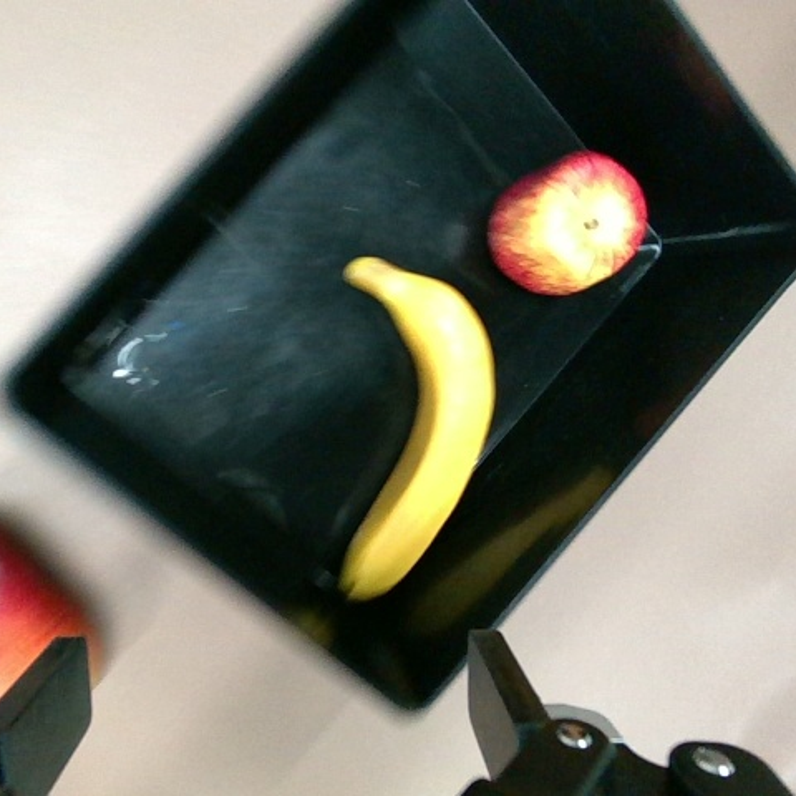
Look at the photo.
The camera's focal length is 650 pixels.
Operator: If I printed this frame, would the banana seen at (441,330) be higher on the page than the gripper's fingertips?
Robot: Yes.
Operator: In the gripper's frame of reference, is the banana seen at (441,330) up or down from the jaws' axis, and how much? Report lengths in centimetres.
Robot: 8.6 cm up.
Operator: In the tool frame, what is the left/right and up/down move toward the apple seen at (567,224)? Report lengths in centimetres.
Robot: 13.1 cm to the right; 13.7 cm up.
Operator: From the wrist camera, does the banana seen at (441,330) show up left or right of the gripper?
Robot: Right.
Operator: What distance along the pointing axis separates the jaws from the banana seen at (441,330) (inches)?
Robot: 7.5 in.
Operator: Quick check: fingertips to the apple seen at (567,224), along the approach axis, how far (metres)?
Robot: 0.164 m.
